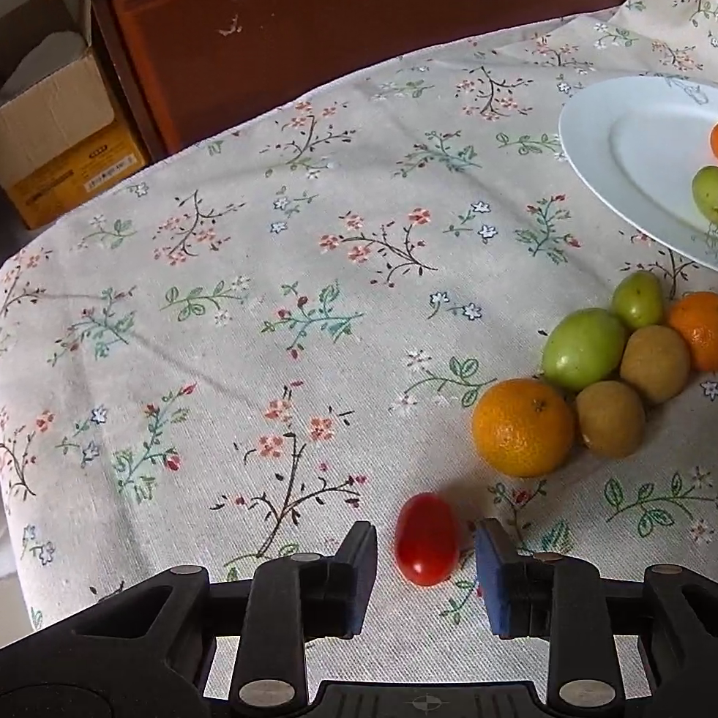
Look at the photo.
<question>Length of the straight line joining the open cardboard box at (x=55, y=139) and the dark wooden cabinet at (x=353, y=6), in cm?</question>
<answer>It comes to 26.7 centimeters.</answer>
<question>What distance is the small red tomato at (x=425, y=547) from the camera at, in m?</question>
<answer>Close to 0.160 meters.</answer>
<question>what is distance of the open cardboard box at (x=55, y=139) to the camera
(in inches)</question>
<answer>Approximately 13.2 inches.</answer>
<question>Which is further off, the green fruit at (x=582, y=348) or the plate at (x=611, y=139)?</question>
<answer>That's the plate.</answer>
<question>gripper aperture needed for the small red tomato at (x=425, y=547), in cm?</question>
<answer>2.0 centimeters, roughly.</answer>
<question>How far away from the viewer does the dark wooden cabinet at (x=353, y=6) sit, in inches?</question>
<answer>I'd say 11.4 inches.</answer>
